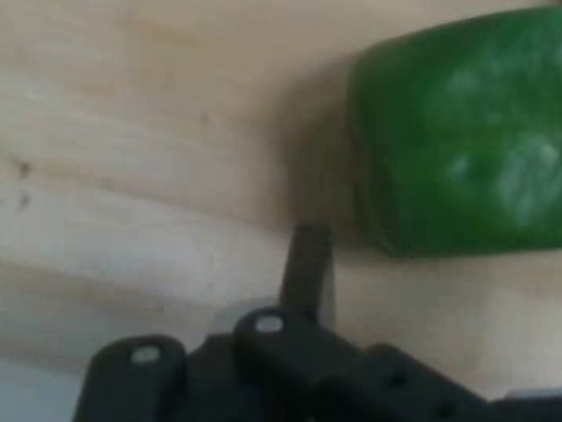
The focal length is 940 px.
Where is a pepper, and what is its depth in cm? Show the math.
Position in the image: (508, 130)
Edges: (502, 13), (525, 249)
Size in the image = sqrt((525 - 502)**2 + (249 - 13)**2) = 237 px
Actual size ~ 5.8 cm
Depth = focal length * actual size / size in the image = 940 * 5.8 / 237 = 23.0 cm
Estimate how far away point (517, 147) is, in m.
0.224
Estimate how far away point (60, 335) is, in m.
0.248
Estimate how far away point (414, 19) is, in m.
0.286
